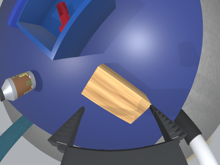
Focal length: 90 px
For this image, determine the depth of point (44, 67).
1. 1.1 in 2. 2.0 in 3. 6.7 in 4. 3.7 in
3

Can you tell how far the bottle at (18, 86) is from the camera?
1. 2.9 in 2. 4.9 in
2

How far does point (87, 59) sit from the bolt at (62, 14)?
1. 4.0 in 2. 1.9 in 3. 2.8 in
1

The bottle at (18, 86) to the bin at (71, 31), how far?
1. 2.1 in 2. 4.0 in 3. 7.7 in
3

How far off is the bin at (71, 31) from whoever took this picture?
1. 5.2 in 2. 3.1 in
2

